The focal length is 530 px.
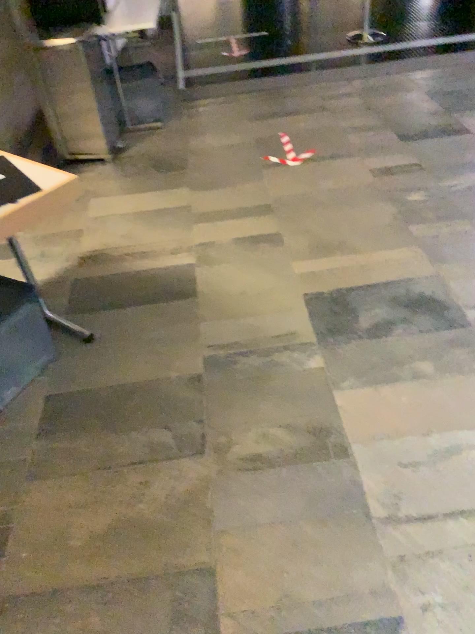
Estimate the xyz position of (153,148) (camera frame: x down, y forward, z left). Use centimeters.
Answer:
(-114, 372, 59)

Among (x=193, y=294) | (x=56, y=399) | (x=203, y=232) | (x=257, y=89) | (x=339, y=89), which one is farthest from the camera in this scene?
(x=257, y=89)

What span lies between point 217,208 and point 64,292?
97 centimetres

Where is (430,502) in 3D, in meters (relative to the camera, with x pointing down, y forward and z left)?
(0.55, 1.51, -0.56)

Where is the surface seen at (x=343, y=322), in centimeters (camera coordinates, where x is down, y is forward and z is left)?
(5, 213, -44)

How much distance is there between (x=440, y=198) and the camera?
2867 mm

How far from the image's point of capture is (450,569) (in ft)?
4.48

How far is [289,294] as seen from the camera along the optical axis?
2324 mm

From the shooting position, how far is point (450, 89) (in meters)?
4.28

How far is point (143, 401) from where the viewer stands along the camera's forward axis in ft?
6.31

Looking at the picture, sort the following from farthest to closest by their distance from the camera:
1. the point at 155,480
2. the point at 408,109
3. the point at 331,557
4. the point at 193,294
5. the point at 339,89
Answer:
the point at 339,89
the point at 408,109
the point at 193,294
the point at 155,480
the point at 331,557

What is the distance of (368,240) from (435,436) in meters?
1.16

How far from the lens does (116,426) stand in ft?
6.06

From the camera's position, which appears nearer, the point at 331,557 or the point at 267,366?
the point at 331,557

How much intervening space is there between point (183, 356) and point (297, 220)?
1098mm

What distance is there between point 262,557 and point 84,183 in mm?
2636

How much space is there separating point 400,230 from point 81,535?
1.98m

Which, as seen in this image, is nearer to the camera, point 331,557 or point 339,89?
point 331,557

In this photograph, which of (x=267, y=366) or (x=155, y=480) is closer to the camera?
(x=155, y=480)

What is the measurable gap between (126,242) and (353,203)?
1.25 m

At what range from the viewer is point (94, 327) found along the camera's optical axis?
2279mm

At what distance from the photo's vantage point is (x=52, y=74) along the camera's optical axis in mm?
3262

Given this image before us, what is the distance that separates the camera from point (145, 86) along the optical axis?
4027 millimetres
